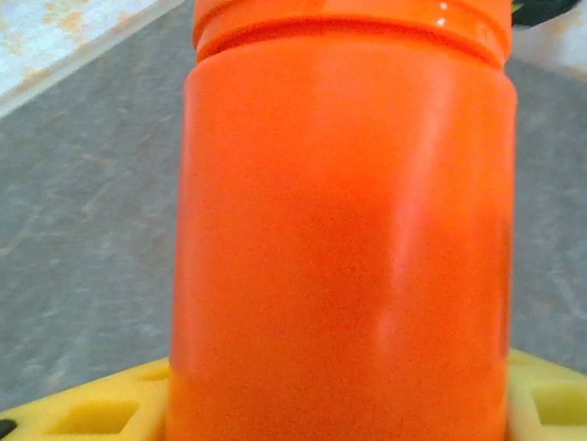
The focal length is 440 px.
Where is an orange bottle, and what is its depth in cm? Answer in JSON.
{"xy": [340, 249], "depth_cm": 5.1}
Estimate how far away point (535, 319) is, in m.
0.354
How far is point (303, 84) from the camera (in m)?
0.051
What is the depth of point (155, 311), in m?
0.329
